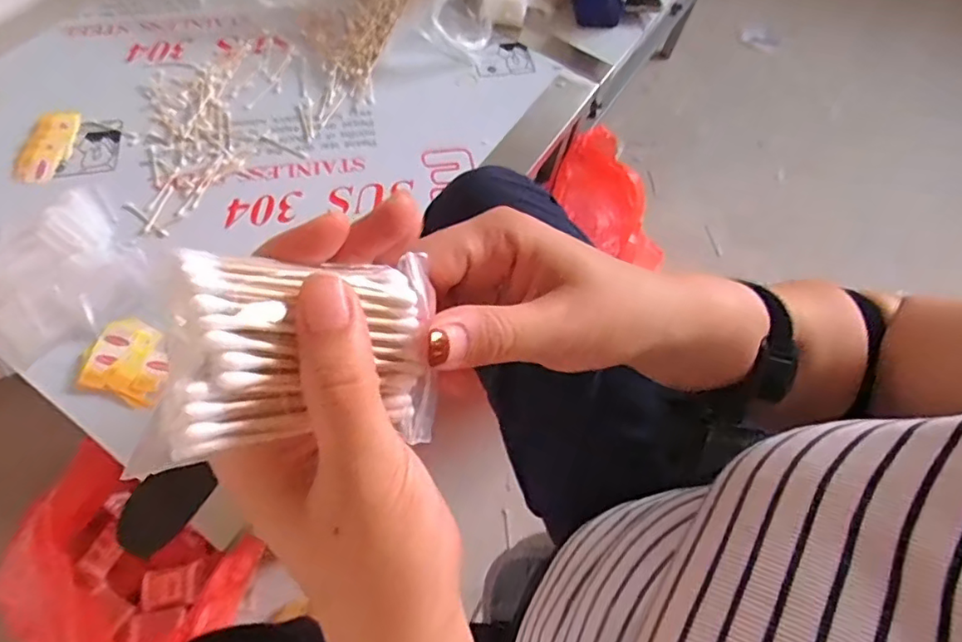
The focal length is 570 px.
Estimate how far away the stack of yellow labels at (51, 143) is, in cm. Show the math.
Opposite edges: (69, 111), (28, 183)
True size ~ 10.9 cm
Size in the image = sqrt((69 - 28)**2 + (183 - 111)**2) = 83 px
Depth = focal length * true size / size in the image = 570 * 10.9 / 83 = 74.9 cm
